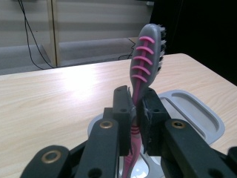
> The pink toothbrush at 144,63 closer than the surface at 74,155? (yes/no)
no
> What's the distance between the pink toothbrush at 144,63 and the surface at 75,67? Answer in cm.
36.3
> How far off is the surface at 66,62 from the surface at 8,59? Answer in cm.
50.4
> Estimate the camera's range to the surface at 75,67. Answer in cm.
42.4
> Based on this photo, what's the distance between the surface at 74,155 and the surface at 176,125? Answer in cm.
4.5
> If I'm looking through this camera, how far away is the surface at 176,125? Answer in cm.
7.2
